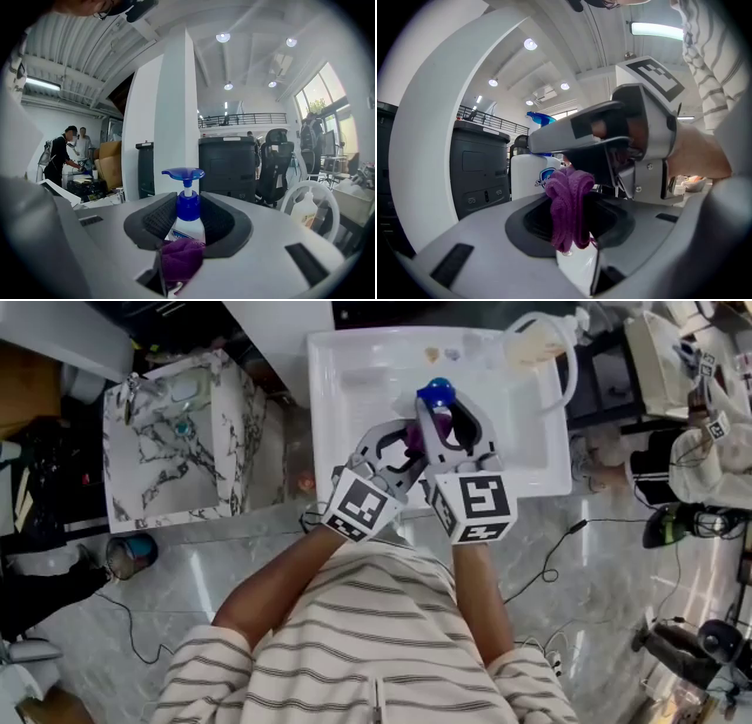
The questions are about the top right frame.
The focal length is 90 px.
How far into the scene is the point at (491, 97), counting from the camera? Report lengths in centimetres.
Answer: Approx. 388.1 centimetres
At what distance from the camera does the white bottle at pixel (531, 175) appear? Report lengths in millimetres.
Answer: Approx. 110 millimetres
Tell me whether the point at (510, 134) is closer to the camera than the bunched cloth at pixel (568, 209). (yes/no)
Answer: No
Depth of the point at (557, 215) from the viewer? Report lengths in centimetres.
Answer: Approx. 6.3 centimetres
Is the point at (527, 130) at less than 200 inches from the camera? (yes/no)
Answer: No
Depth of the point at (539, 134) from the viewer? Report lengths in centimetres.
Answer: Approx. 10.5 centimetres
